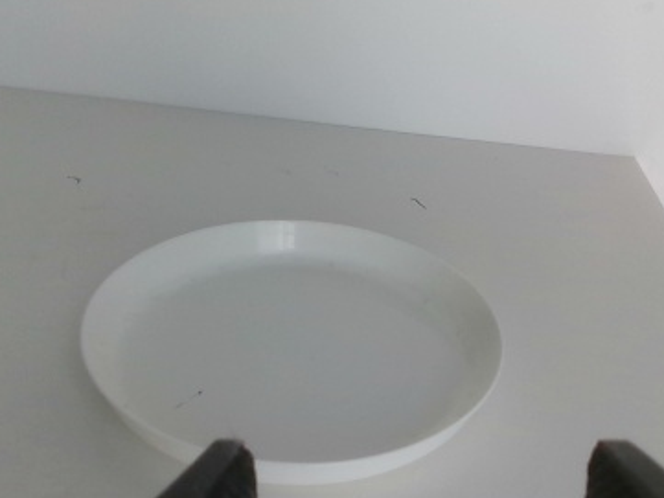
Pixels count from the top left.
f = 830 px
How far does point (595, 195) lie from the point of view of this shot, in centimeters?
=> 56.7cm.
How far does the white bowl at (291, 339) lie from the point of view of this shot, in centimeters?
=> 39.4cm.
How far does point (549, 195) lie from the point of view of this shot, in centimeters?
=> 56.1cm.
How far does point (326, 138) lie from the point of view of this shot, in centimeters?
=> 61.6cm.
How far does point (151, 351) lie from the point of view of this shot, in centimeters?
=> 37.7cm.
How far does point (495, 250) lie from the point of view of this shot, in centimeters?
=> 48.9cm.
